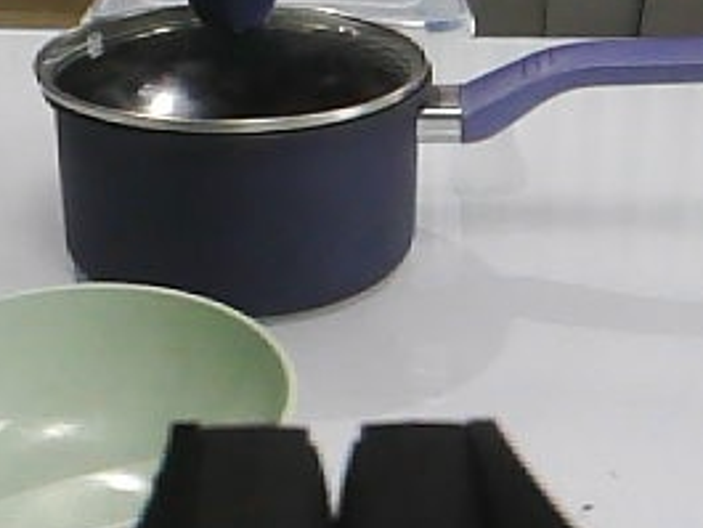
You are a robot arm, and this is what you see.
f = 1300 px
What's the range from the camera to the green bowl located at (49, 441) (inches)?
~18.3 in
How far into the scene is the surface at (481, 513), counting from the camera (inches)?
~4.1 in
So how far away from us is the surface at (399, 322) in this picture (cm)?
~54.6 cm
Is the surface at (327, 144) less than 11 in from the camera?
no
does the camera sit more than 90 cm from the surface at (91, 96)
no
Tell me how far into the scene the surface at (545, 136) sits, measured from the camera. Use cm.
~73.7 cm
